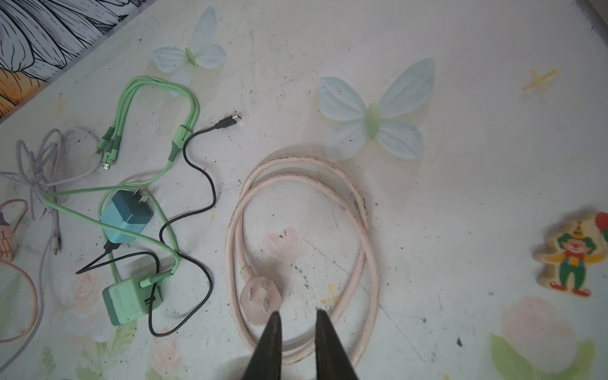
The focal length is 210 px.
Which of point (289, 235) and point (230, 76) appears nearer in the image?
point (289, 235)

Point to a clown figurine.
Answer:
(574, 255)

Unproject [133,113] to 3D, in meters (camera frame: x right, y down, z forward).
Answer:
(-0.224, -0.111, 0.290)

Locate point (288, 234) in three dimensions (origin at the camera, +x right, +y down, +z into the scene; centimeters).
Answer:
(-0.9, 3.1, 20.9)

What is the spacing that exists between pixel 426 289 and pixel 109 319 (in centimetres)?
35.7

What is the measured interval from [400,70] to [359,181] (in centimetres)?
10.3

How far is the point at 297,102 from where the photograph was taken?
22.1 centimetres

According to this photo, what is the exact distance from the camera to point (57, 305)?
0.961ft

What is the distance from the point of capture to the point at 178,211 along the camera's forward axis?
9.84 inches

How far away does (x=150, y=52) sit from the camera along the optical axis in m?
0.292

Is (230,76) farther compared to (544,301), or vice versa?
(230,76)

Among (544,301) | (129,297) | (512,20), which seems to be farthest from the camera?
(129,297)

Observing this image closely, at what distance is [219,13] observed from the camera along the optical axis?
0.264m

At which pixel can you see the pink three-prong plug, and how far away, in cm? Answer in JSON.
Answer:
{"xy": [260, 300], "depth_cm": 18.1}

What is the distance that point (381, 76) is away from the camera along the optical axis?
19.9 centimetres

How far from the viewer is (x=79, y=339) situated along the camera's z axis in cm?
27.4

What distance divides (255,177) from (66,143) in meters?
0.332

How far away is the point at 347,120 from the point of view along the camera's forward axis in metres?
0.204

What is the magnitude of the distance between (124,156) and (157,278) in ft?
0.550
